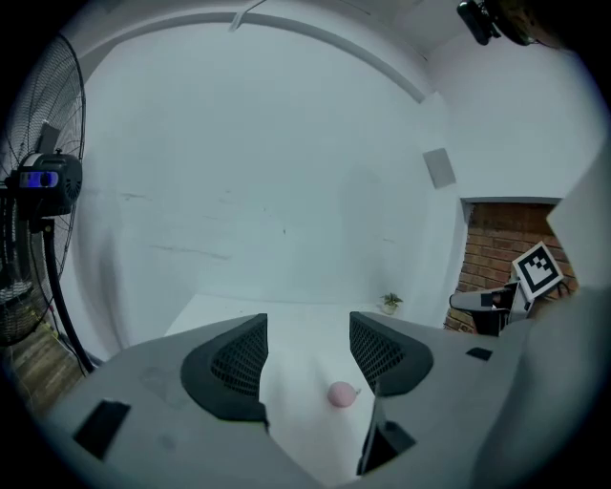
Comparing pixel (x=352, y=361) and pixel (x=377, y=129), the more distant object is pixel (x=377, y=129).
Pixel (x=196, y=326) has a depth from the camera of 25.5 cm.
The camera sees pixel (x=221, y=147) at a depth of 34.2 cm.
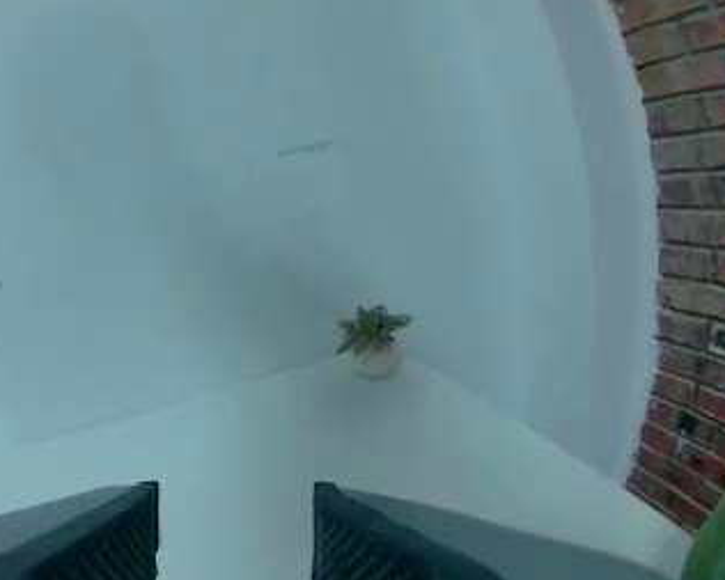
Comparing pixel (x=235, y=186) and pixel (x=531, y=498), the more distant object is pixel (x=235, y=186).
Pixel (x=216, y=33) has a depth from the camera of 38.4 cm.
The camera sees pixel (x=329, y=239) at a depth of 49.2 cm.
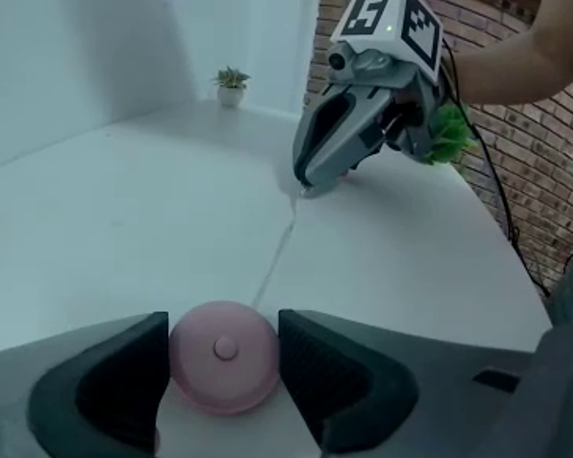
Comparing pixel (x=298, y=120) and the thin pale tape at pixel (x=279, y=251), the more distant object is pixel (x=298, y=120).
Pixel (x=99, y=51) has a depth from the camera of 21.3 cm.
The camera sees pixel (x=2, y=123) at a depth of 12.6 cm.
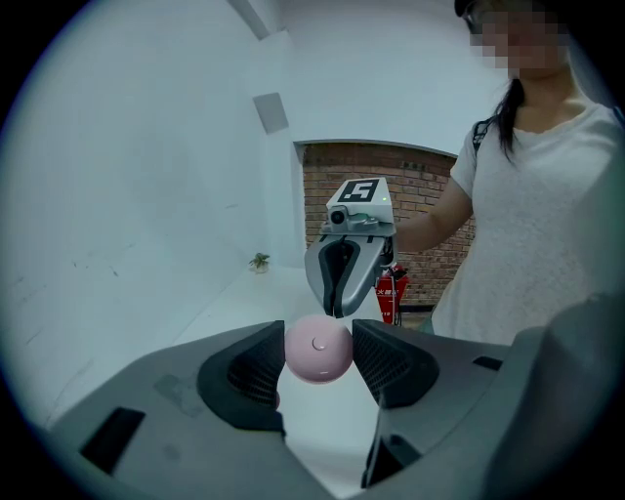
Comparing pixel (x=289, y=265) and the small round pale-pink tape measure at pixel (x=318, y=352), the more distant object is pixel (x=289, y=265).
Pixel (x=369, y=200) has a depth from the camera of 17.1 cm.
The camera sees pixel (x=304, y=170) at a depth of 94.1 cm.
